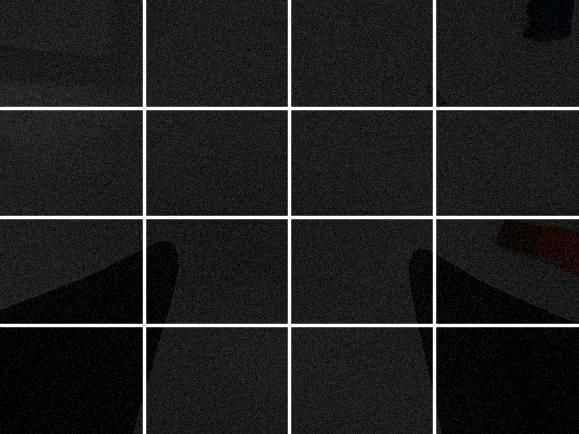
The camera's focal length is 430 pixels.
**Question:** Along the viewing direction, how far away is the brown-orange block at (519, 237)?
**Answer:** Depth: 41.6 cm.

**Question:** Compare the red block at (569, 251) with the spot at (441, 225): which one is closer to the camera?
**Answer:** The red block at (569, 251) is closest.

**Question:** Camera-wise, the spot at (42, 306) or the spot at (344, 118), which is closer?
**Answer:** The spot at (42, 306), it seems.

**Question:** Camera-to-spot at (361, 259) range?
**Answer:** 39.1 cm.

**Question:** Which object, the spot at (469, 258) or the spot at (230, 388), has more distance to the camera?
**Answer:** I'd go with the spot at (469, 258).

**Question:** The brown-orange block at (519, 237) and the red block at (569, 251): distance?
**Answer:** 6.2 cm

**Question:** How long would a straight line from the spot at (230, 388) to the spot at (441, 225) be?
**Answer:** My estimate is 24.5 cm.

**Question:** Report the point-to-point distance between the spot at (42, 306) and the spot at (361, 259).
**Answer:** roughly 32.1 cm

